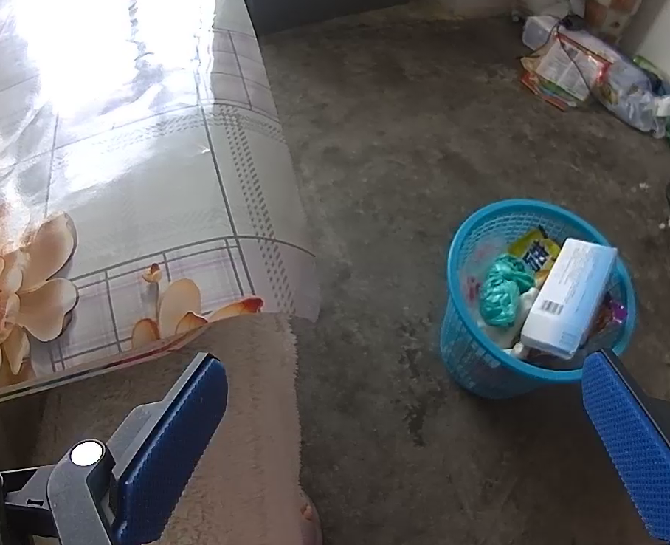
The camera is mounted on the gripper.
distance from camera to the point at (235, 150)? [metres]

0.236

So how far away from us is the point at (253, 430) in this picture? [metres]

0.250

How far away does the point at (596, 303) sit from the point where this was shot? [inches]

17.8

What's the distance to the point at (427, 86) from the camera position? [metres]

1.015

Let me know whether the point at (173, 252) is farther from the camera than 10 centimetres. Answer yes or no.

yes

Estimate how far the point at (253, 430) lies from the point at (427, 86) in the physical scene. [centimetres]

97.4

